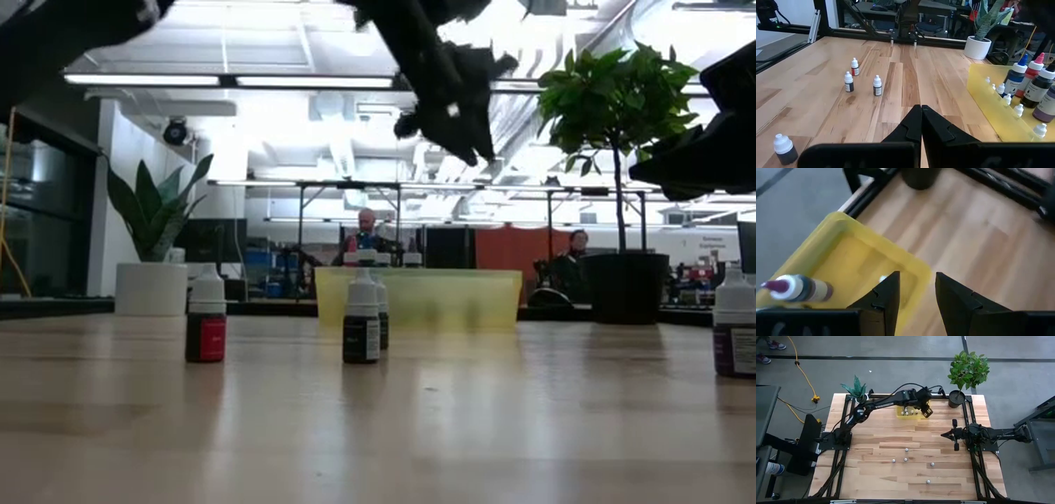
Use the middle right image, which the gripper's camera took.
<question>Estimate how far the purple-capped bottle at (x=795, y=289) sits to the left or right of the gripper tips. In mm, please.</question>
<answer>138 mm left</answer>
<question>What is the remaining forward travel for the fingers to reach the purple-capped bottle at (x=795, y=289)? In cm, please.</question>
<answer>5.2 cm</answer>
